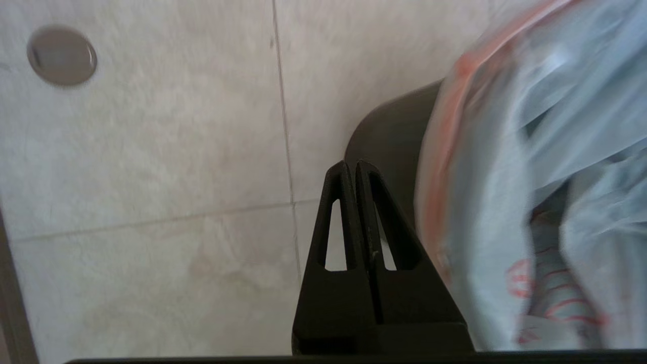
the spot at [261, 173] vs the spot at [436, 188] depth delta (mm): 241
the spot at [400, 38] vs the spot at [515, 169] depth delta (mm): 281
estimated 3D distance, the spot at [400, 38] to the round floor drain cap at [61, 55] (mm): 390
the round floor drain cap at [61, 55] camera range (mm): 340
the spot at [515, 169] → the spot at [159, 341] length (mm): 432
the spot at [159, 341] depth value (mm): 402
